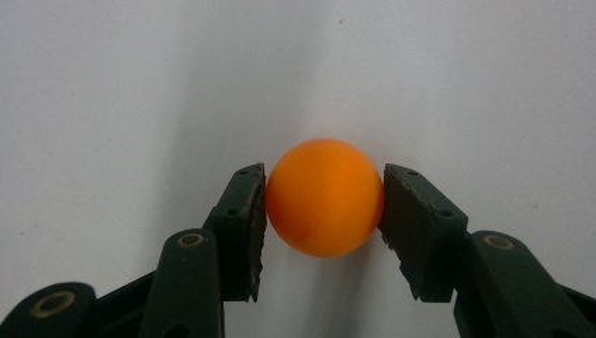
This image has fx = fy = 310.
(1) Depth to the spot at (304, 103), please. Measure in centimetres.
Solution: I'd say 14.2 centimetres.
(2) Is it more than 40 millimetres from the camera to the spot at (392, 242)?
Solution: Yes.
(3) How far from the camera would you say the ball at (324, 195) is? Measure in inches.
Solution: The depth is 3.3 inches.
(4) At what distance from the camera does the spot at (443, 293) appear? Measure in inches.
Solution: Roughly 2.9 inches.
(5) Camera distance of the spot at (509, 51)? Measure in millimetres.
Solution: It's about 123 millimetres away.
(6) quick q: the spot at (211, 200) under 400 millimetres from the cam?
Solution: Yes.
